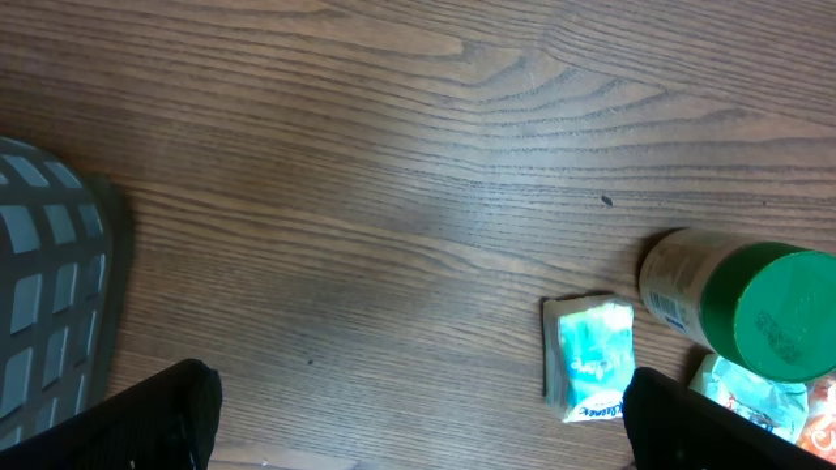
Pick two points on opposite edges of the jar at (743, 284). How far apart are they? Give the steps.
Real size ≈ 6.2 cm
Edge pixels: (730, 360), (752, 238)
Apparent size = √((752 - 730)² + (360 - 238)²) = 124 px
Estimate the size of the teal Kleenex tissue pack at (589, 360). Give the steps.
Real size ≈ 7.5 cm
Edge pixels: (587, 297), (592, 419)
Apparent size = √((592 - 587)² + (419 - 297)²) = 122 px
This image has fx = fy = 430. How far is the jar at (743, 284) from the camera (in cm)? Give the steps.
Depth = focal length · real size / apparent size = 430 · 6.2 / 124 = 21.5 cm
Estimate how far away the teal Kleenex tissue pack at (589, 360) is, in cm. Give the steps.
Depth = focal length · real size / apparent size = 430 · 7.5 / 122 = 26.4 cm
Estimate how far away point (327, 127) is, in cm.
25.9
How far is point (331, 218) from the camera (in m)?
0.266
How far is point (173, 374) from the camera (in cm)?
8.3
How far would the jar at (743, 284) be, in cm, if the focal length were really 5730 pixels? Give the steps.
Depth = focal length · real size / apparent size = 5730 · 6.2 / 124 = 286.5 cm
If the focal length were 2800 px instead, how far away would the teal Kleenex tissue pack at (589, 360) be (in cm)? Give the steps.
Depth = focal length · real size / apparent size = 2800 · 7.5 / 122 = 172.1 cm
